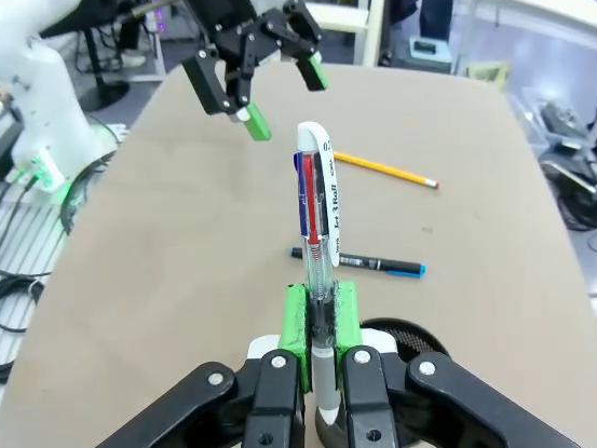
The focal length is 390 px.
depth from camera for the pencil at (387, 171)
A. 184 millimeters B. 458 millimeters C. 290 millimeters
B. 458 millimeters
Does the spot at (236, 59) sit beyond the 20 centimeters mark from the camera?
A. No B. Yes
B. Yes
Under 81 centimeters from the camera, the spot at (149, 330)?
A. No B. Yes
B. Yes
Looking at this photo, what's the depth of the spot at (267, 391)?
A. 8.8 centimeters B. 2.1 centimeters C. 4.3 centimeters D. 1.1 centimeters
A. 8.8 centimeters
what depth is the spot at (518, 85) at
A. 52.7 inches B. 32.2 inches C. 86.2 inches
C. 86.2 inches
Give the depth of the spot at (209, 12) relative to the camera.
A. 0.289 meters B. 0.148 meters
A. 0.289 meters
